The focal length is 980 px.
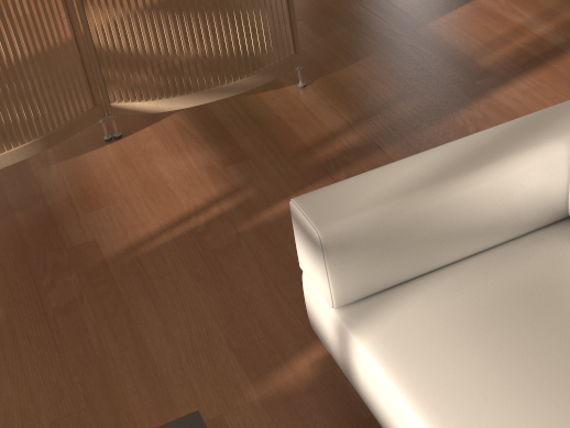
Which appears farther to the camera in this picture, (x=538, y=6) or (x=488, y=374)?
(x=538, y=6)

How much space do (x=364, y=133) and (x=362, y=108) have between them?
18 cm

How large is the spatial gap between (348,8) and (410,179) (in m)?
2.34

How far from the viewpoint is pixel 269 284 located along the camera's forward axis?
111 inches

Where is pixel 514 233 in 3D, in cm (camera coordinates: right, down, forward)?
(52, 5, 221)

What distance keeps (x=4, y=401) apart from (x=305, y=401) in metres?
0.80

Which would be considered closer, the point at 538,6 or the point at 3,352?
the point at 3,352

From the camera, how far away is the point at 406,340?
1.99 metres

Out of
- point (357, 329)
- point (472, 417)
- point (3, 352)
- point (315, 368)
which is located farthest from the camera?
point (3, 352)

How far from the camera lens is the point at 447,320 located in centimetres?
201

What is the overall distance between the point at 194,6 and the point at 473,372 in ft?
10.0

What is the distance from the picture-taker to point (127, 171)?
11.3 ft

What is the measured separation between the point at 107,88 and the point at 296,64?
707 mm

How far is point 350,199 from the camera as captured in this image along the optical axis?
6.89 ft

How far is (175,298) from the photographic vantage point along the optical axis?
2831 mm

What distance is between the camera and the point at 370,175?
217 centimetres

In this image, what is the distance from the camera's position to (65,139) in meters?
3.47

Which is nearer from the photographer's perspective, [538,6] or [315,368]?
[315,368]

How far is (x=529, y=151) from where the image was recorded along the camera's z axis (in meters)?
2.16

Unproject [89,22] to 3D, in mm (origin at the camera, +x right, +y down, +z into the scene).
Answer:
(-663, -650, 3373)

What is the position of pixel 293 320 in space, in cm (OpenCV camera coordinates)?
(2, 29, 268)

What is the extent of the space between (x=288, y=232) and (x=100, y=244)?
599mm

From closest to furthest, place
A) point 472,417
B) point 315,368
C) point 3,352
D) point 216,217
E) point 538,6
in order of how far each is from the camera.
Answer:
point 472,417 < point 315,368 < point 3,352 < point 216,217 < point 538,6
